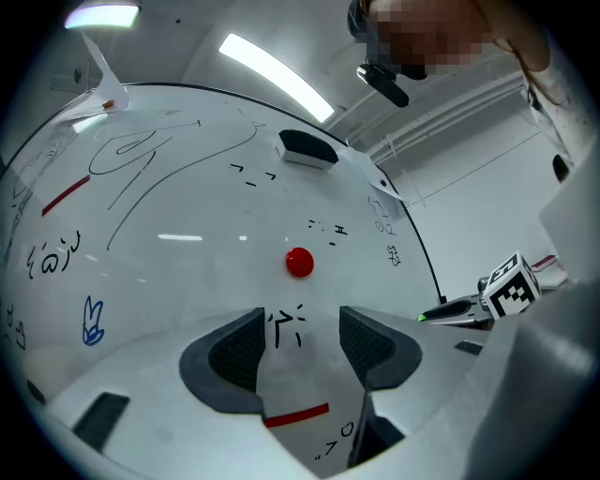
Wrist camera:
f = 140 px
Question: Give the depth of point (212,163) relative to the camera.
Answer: 5.6 inches

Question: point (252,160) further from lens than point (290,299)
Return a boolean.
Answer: true

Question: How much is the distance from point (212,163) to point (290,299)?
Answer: 7.0 inches

